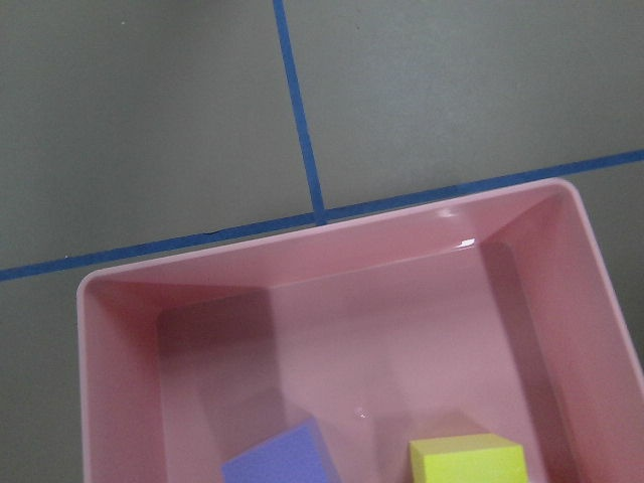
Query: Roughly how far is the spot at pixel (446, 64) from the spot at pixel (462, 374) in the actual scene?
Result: 11.5 in.
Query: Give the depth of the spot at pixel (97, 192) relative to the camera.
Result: 17.0 in.
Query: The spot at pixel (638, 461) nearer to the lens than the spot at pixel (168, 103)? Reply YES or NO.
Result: YES.
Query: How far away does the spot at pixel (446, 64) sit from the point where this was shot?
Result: 18.0 in.
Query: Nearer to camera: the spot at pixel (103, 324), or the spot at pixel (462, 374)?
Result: The spot at pixel (103, 324).
